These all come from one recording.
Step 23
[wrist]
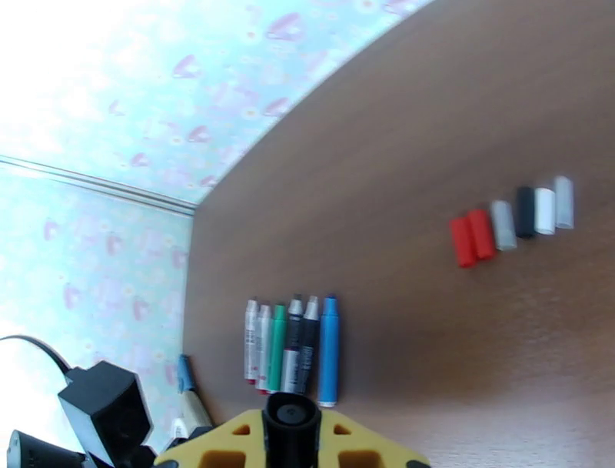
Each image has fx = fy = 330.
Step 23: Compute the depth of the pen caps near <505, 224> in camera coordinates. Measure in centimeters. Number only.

20.4

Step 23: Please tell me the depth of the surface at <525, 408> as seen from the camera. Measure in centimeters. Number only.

16.9

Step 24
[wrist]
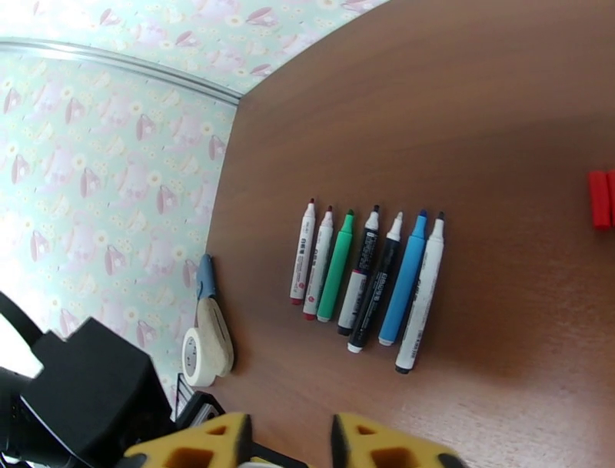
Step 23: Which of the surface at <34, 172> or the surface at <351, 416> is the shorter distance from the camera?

surface at <351, 416>

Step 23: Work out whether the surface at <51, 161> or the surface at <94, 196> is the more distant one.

surface at <94, 196>

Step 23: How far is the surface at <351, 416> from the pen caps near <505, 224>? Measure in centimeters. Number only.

23.4

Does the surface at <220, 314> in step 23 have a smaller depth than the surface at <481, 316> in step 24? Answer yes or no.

no

